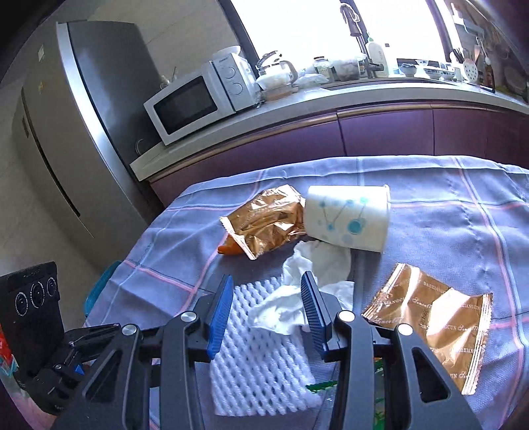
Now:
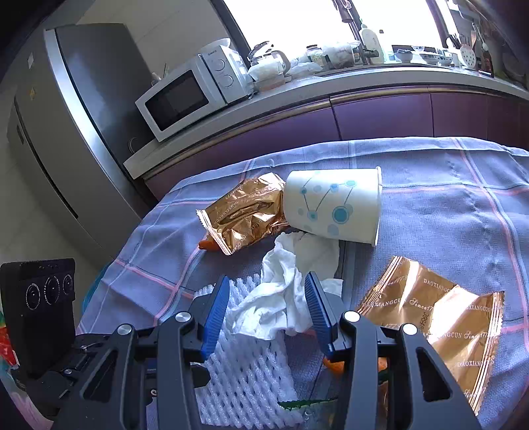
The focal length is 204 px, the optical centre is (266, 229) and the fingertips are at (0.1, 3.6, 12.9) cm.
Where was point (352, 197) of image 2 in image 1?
[365, 212]
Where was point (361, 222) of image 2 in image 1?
[372, 233]
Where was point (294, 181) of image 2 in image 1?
[314, 195]
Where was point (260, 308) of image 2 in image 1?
[280, 307]
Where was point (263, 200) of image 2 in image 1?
[283, 210]
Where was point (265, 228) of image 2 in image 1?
[285, 236]
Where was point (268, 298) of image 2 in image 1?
[287, 298]
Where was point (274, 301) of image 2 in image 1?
[292, 301]
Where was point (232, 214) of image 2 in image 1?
[254, 222]
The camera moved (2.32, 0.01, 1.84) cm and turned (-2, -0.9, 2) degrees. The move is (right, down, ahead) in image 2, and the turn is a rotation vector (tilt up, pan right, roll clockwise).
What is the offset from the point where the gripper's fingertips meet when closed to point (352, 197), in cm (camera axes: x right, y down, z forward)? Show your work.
Match in image 1: (365, 212)
Lens distortion: too large to triangulate
Depth by eye ≈ 13.4 cm
Right of the camera ≈ 6.1 cm
Down from the camera ≈ -2.3 cm
From the fingertips = (right, down, depth) - fingertips = (6.1, -2.3, 13.4) - (0.1, 3.6, 12.9) = (6.0, -5.9, 0.5) cm
Would the fingertips close on that exact spot? no
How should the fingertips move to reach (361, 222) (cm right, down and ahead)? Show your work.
Match in image 1: (372, 233)
Lens distortion: too large to triangulate
Depth by eye ≈ 13.1 cm
Right of the camera ≈ 6.6 cm
Down from the camera ≈ -0.5 cm
From the fingertips = (right, down, depth) - fingertips = (6.6, -0.5, 13.1) - (0.1, 3.6, 12.9) = (6.5, -4.1, 0.2) cm
Would the fingertips close on that exact spot? no
